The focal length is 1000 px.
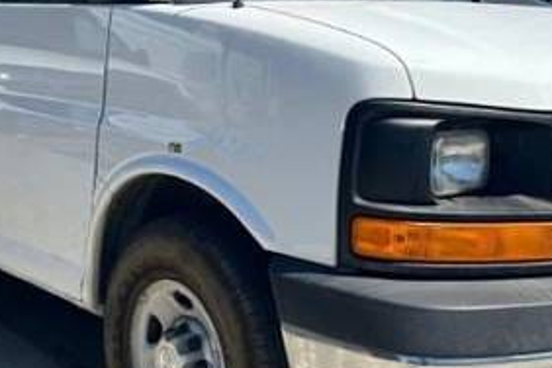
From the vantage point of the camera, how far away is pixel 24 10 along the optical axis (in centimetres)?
346

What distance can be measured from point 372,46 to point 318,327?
70 centimetres

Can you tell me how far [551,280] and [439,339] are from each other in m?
0.36

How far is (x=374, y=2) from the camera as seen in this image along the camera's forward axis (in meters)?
3.03

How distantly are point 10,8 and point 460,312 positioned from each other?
206cm

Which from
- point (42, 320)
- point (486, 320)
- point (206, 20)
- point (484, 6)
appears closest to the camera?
point (486, 320)

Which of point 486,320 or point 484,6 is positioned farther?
point 484,6

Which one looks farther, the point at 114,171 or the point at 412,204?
the point at 114,171

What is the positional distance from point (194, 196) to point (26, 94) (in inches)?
34.2

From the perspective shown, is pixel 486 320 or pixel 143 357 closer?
pixel 486 320

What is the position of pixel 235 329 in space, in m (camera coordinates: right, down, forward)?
(-0.10, 0.38, 2.65)

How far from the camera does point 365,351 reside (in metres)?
2.34

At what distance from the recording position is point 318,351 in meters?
2.43

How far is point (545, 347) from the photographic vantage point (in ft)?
7.73

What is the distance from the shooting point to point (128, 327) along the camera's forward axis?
3130 mm

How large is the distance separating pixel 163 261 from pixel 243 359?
1.32 feet

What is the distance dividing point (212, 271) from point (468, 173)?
0.74 meters

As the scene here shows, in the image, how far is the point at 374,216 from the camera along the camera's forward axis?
2.36 metres

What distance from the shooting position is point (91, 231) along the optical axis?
3.20 metres

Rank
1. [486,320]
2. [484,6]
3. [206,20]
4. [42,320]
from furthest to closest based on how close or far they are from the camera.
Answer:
[42,320]
[484,6]
[206,20]
[486,320]

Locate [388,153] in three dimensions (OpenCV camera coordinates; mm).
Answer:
(265, -72, 2349)

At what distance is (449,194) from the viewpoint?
7.96 ft

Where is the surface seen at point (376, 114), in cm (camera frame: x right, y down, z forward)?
(24, -16, 235)
